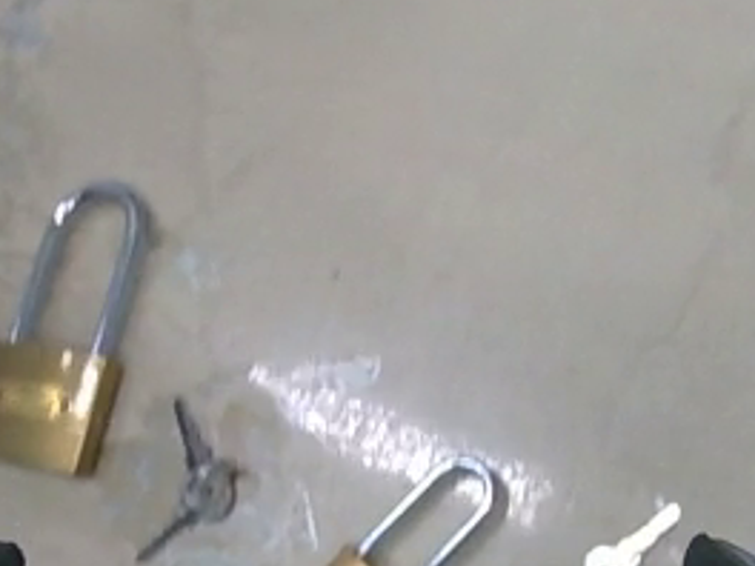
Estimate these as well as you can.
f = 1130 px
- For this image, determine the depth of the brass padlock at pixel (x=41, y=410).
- It's roughly 0.410 metres from the lens.
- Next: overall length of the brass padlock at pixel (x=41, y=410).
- Maybe 0.118 metres.
